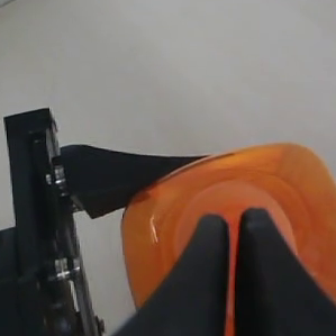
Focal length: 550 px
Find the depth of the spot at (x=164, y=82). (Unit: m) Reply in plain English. The spot at (x=164, y=82) sits 0.560 m from the camera.
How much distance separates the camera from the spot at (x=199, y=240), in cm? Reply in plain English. The spot at (x=199, y=240) sits 10.4 cm from the camera.
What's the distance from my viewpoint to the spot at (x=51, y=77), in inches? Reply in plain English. The camera is separated from the spot at (x=51, y=77) by 24.1 in.
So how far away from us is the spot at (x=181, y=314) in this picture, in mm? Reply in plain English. The depth of the spot at (x=181, y=314) is 81 mm.
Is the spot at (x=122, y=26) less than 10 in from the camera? No.
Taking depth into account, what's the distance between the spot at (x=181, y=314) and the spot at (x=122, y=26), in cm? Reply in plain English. As the crow flies, the spot at (x=181, y=314) to the spot at (x=122, y=26) is 58.8 cm.
